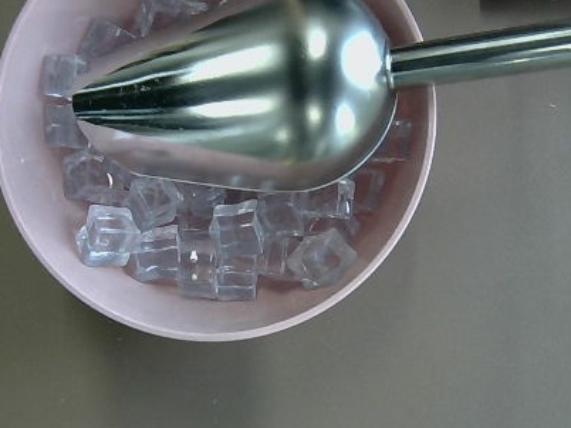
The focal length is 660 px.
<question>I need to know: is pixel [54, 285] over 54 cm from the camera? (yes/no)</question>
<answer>no</answer>
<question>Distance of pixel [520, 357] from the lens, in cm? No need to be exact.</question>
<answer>The depth is 37 cm.</answer>
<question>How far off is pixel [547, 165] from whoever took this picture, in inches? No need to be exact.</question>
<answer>Roughly 15 in.</answer>
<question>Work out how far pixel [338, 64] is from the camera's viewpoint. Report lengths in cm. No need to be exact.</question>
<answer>About 28 cm from the camera.</answer>
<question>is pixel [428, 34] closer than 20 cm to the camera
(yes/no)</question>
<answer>no</answer>
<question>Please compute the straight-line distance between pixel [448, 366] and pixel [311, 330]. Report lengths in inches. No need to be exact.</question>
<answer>3 in or so.</answer>
